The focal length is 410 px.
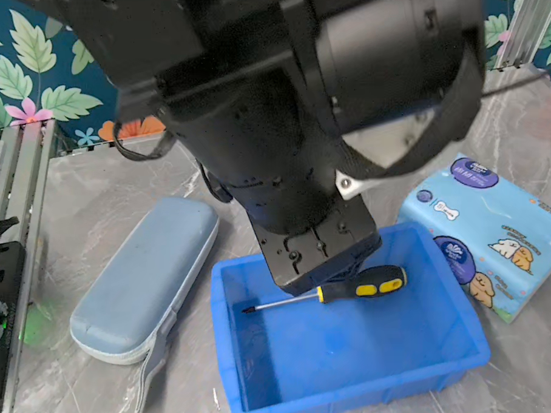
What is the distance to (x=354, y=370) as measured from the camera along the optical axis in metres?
0.346

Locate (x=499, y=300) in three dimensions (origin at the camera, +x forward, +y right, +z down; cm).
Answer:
(36.2, 20.1, 8.0)

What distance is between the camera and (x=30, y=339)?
381mm

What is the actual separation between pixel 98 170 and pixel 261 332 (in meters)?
0.313

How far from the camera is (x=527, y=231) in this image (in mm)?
368

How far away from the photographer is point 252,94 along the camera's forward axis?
0.158 m

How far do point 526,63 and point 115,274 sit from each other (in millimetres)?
703

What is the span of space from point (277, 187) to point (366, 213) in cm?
5.8

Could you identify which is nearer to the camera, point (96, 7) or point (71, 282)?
point (96, 7)

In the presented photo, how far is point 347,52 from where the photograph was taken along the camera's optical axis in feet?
0.467

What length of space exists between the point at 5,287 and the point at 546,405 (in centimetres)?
51.1

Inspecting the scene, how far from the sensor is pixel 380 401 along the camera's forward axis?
12.42 inches

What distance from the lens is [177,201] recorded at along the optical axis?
17.57 inches

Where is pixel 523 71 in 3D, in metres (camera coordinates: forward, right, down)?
(0.642, 0.372, -0.186)

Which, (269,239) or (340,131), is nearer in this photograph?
(340,131)

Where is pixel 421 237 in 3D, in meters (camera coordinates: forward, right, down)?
(0.369, 0.132, 0.028)

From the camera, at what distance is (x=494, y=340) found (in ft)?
1.189

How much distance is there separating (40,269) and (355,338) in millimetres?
340

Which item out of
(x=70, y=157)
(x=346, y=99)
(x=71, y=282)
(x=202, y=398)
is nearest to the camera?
(x=346, y=99)

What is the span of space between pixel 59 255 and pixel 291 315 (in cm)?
26.8

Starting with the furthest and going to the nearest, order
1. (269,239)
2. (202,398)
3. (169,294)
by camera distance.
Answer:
(169,294)
(202,398)
(269,239)

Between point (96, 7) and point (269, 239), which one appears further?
point (269, 239)

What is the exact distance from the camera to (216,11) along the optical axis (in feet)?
0.447
